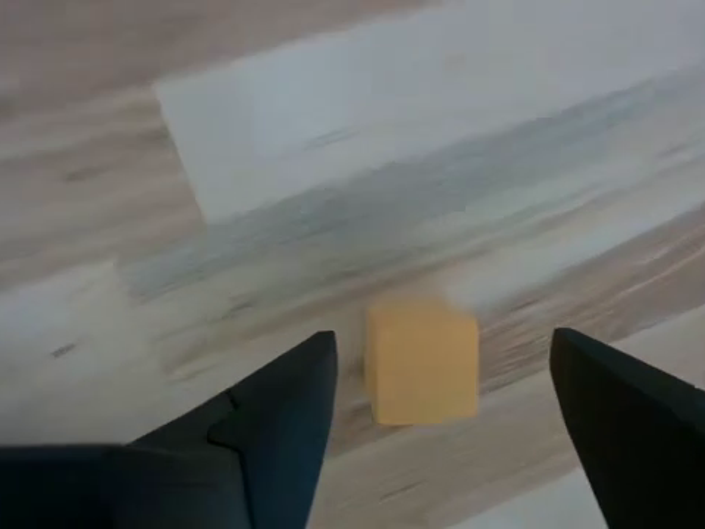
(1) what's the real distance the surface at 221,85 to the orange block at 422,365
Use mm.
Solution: 104
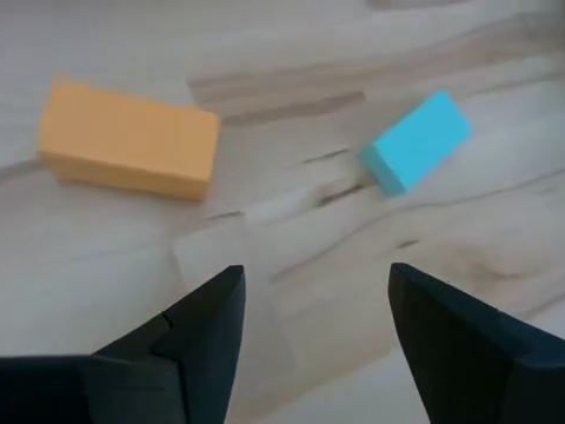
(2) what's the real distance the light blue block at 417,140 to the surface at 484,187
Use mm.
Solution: 60
